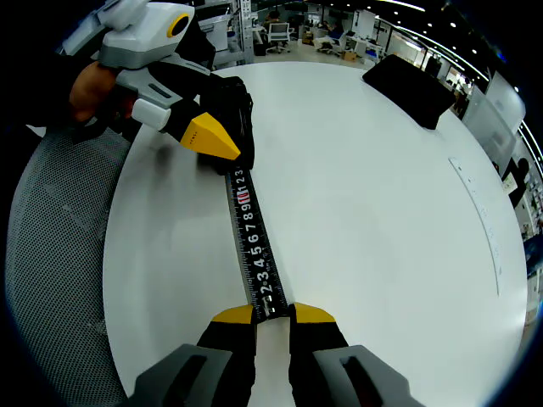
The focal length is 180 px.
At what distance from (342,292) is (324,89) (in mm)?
331

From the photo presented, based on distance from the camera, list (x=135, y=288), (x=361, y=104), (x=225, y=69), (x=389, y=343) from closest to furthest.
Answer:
(x=389, y=343)
(x=135, y=288)
(x=361, y=104)
(x=225, y=69)

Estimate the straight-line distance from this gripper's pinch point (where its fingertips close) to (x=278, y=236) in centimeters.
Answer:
4.9

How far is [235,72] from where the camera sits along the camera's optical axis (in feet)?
1.135

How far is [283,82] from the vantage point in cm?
27.7

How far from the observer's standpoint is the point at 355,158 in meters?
0.188

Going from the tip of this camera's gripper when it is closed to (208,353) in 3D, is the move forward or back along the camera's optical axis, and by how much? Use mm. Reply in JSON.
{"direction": "back", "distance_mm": 75}

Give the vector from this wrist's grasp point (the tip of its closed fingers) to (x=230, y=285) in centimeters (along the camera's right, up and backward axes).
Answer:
(-3.8, 0.6, -0.7)

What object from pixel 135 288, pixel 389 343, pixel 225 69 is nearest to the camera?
pixel 389 343

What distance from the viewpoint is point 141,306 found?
0.388 ft

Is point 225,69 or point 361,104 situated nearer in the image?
point 361,104

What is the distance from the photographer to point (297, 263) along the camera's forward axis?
0.454ft

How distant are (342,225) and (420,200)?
0.122 m

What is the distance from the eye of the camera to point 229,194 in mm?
165

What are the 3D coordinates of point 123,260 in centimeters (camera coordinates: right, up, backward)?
(-16.1, -4.9, -13.8)

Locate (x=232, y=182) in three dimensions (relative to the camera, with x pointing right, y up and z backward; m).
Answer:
(-0.039, 0.031, -0.164)

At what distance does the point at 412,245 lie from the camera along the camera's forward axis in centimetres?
14.3

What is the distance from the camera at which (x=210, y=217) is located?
160 mm

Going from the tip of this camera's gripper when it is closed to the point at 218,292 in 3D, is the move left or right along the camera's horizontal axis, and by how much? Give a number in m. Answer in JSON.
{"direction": "left", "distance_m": 0.048}

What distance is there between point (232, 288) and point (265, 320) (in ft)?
0.136

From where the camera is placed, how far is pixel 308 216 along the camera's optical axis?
0.156 metres

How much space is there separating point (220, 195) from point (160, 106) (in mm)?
103

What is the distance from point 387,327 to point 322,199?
135mm

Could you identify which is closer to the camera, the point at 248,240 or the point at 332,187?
the point at 248,240

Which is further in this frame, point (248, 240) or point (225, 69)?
point (225, 69)

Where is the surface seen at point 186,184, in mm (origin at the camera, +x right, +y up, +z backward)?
(-97, 34, -180)

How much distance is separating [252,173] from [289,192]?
0.043m
